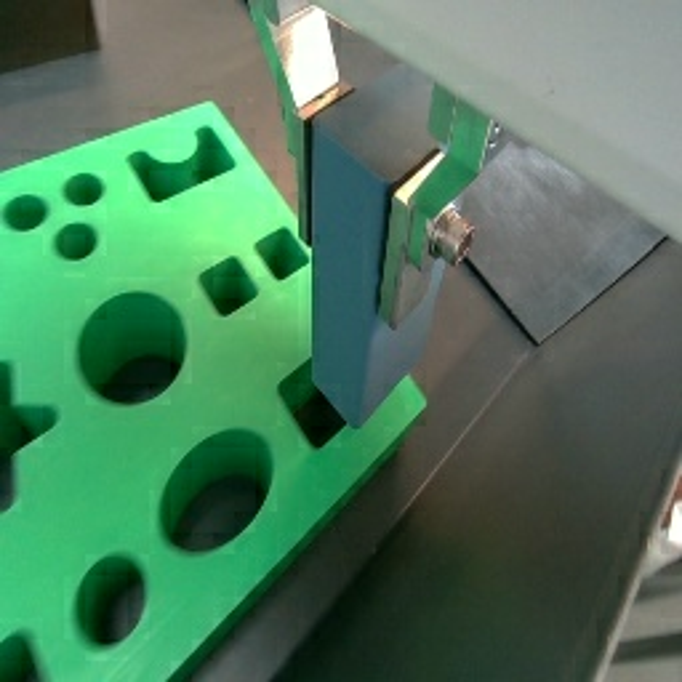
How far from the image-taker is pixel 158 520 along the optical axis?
18.3 centimetres

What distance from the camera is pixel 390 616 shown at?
18.0cm

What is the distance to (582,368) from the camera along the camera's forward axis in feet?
0.790

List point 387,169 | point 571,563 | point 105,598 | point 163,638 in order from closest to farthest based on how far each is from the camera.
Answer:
point 387,169 < point 571,563 < point 163,638 < point 105,598

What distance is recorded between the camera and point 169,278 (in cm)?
23.5

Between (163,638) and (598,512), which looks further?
(163,638)

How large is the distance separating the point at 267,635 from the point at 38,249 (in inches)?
7.77

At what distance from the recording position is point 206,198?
26.6cm

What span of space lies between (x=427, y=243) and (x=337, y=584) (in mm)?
171

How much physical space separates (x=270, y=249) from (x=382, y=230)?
6.48 inches

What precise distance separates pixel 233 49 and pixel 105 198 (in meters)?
0.246

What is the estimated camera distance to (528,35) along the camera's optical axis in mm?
61

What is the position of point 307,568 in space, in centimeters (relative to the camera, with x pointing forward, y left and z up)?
(23.2, 1.4, -9.4)

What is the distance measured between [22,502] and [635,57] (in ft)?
0.727

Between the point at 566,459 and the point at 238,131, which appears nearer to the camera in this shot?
the point at 566,459

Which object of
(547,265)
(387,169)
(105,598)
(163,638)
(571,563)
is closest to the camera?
(387,169)

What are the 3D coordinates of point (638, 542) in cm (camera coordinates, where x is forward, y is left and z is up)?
(12.3, -9.1, -4.4)

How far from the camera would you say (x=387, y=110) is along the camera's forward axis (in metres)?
0.124

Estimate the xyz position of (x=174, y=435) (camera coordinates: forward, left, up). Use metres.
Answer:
(0.199, 0.076, -0.033)

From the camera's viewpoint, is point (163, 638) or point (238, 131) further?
point (238, 131)

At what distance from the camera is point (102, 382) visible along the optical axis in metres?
0.242

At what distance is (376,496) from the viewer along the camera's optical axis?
0.259m

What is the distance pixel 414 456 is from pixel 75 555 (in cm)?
19.3
